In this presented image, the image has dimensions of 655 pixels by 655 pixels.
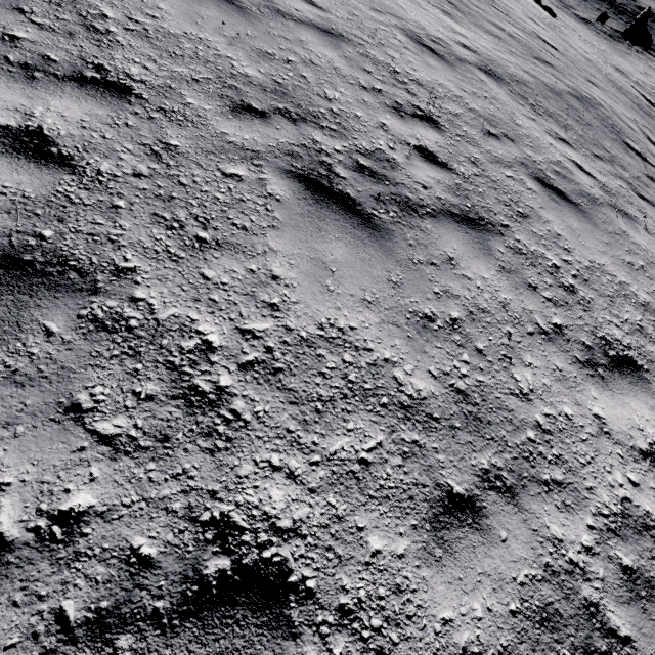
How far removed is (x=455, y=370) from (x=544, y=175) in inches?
183

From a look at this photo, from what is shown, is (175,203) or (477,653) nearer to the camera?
(477,653)

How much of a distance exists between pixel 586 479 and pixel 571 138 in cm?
809

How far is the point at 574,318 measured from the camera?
11.7 ft

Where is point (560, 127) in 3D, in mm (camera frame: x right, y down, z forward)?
(5310, -4563, 7469)

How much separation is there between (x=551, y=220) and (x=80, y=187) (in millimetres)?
5432

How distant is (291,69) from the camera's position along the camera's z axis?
14.0 ft

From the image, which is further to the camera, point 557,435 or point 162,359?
point 557,435

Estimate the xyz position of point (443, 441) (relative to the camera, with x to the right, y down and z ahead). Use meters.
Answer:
(0.81, 0.80, 2.29)

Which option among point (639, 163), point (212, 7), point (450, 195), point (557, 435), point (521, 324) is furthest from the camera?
point (639, 163)

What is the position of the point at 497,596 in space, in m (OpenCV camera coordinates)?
(0.98, 1.55, 1.89)

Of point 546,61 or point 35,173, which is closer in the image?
point 35,173

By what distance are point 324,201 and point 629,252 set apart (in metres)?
4.96

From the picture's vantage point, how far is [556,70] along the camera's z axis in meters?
10.2

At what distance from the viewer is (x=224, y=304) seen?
2.29 metres

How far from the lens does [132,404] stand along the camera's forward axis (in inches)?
71.5

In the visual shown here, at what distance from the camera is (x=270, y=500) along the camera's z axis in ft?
5.87

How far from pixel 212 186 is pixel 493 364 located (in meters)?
2.86

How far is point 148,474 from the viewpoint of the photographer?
66.3 inches

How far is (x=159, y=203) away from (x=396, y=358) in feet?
7.23

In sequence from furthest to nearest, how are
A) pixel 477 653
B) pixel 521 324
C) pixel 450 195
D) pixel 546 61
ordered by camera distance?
pixel 546 61
pixel 450 195
pixel 521 324
pixel 477 653

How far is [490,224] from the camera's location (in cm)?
396

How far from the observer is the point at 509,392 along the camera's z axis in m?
2.71
